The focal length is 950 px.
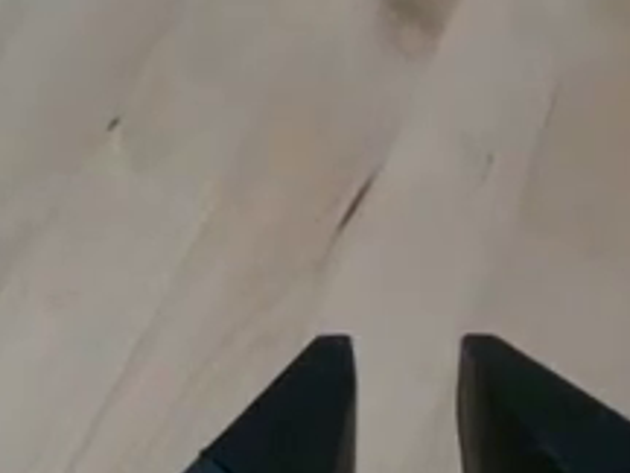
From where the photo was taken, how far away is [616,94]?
1.180 ft

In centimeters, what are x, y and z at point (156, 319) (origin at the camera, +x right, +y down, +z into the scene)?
(-5.0, 2.6, 29.7)

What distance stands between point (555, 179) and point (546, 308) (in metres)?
0.05

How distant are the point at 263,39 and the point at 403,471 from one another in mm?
166

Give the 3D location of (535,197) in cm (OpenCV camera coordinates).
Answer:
(7.8, -1.4, 33.4)

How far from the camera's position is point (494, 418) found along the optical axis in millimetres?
93

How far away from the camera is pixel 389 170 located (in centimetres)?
33.2

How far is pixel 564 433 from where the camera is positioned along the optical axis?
3.19 inches

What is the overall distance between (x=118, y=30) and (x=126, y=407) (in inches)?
5.59

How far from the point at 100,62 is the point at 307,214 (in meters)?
0.10

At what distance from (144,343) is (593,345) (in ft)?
0.48

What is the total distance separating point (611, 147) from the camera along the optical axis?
348mm

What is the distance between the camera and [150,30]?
13.63 inches

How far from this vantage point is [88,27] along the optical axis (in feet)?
1.13

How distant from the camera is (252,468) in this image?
74mm

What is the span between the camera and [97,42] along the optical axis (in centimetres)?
34.2

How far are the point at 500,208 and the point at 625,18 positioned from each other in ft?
0.36

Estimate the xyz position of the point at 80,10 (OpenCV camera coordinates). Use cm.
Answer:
(-8.7, -8.4, 34.6)
